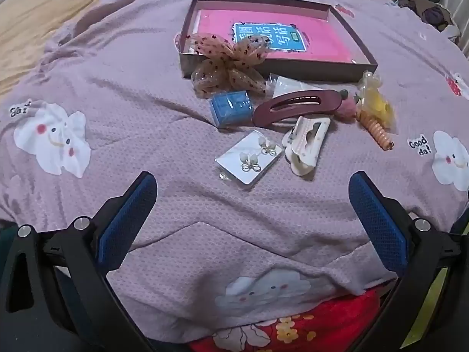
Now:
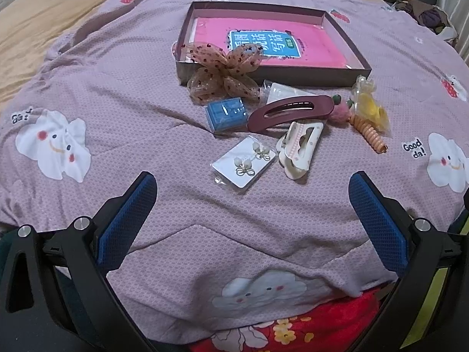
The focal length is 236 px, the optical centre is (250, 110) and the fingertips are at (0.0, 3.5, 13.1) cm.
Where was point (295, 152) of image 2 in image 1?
[302, 147]
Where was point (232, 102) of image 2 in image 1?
[237, 95]
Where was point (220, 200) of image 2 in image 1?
[224, 196]
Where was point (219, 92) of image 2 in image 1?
[223, 85]
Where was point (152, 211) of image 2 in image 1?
[153, 209]
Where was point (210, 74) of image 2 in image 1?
[215, 66]
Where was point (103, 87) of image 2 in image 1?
[104, 79]
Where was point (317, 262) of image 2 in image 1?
[322, 260]
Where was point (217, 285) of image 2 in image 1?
[221, 284]
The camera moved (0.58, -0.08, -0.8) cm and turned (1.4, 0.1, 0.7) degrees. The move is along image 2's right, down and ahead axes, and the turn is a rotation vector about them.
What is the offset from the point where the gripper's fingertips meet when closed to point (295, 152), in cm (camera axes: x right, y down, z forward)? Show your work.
Match in image 1: (302, 147)
Lens distortion: small
With the camera's turn undone = (302, 147) rotated by (-1.4, -0.1, -0.7) degrees = (302, 152)
Parallax in x = 302 - 295 = 7 px, too small to triangulate
Depth by eye ≈ 24.1 cm
Right of the camera = (x - centre x) · depth / focal length = (295 - 250) · 24.1 / 236 = 4.6 cm
Down from the camera = (y - centre y) · depth / focal length = (152 - 110) · 24.1 / 236 = 4.3 cm
From the fingertips = (right, down, depth) - fingertips = (4.6, 4.3, 24.1) - (0.0, 3.5, 13.1) = (4.6, 0.8, 11.0) cm
If I closed now, would that point be between the fingertips? no
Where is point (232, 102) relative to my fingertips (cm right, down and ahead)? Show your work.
Match in image 1: (237, 95)
Lens distortion: small
With the camera's turn undone = (237, 95) rotated by (-1.4, -0.1, -0.7) degrees = (236, 101)
Parallax in x = 236 - 232 = 4 px, too small to triangulate
Depth by eye ≈ 27.7 cm
Right of the camera = (x - centre x) · depth / focal length = (232 - 250) · 27.7 / 236 = -2.1 cm
Down from the camera = (y - centre y) · depth / focal length = (102 - 110) · 27.7 / 236 = -0.9 cm
From the fingertips = (right, down, depth) - fingertips = (-2.1, -0.9, 27.7) - (0.0, 3.5, 13.1) = (-2.1, -4.4, 14.6) cm
If I closed now, would that point be between the fingertips? no
